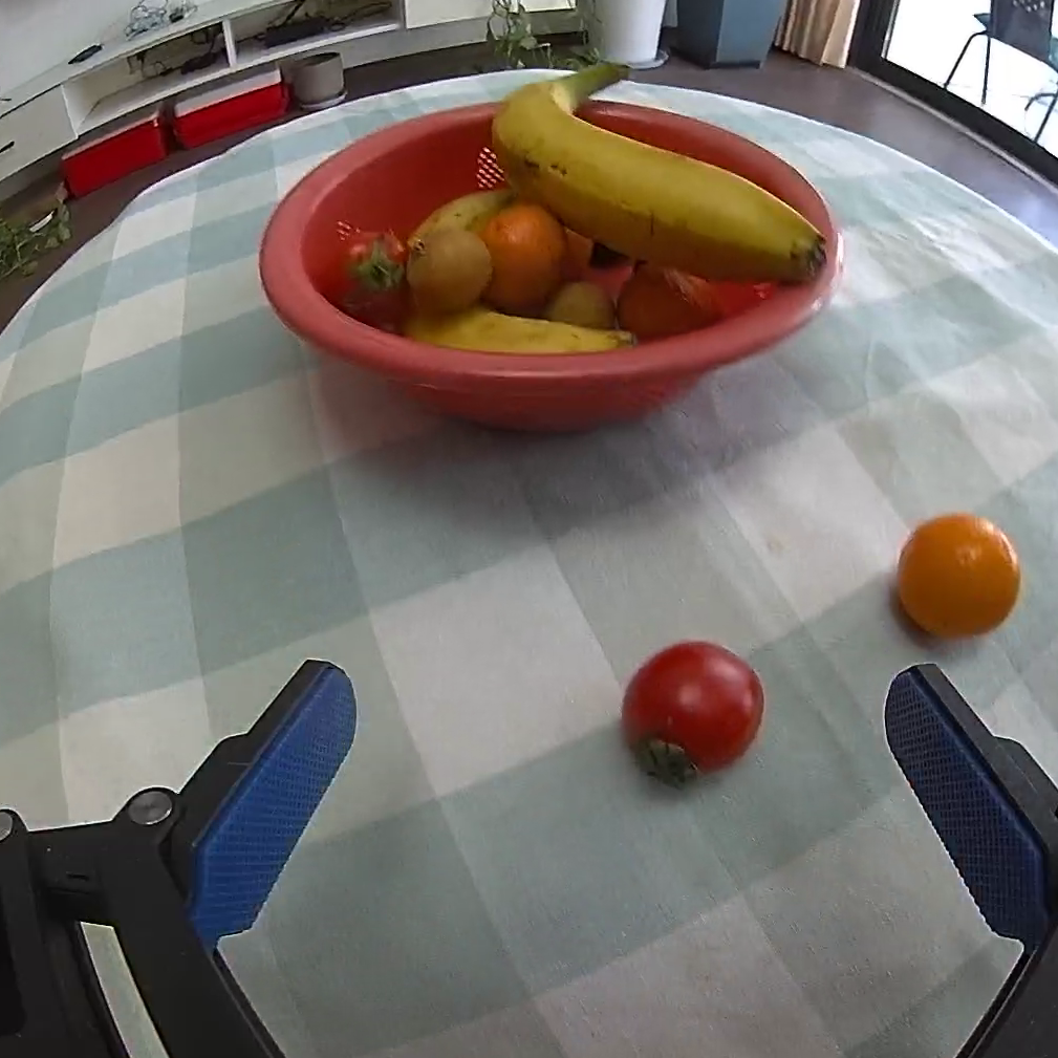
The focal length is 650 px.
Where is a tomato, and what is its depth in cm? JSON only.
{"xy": [692, 708], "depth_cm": 13.2}
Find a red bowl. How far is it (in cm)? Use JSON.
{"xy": [535, 386], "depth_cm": 14.4}
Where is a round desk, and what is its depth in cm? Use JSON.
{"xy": [115, 548], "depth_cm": 16.4}
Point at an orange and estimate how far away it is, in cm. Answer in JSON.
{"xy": [959, 575], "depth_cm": 15.2}
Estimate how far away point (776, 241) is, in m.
0.165
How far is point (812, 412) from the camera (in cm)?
22.1
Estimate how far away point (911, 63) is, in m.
2.109
